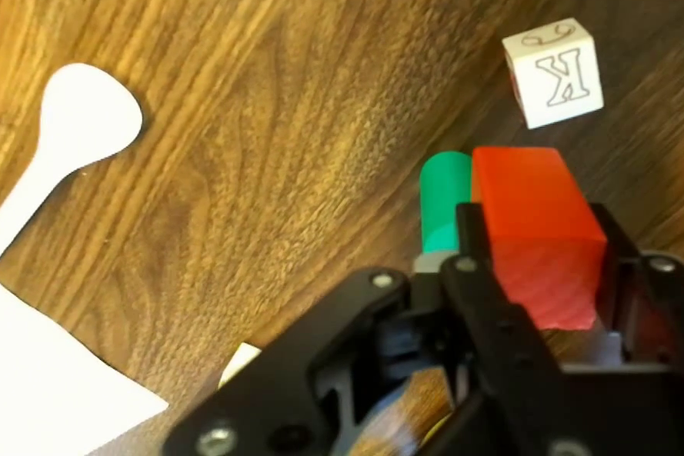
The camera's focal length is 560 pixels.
Q1. How wide does the hand have to open to take the pale lettered cube? Answer in a sentence.
A1. It measures about 1.3 inches.

Q2. Which is nearer to the camera, would you say: the pale lettered cube or the orange block? Answer in a sentence.
A2. The orange block is closer to the camera.

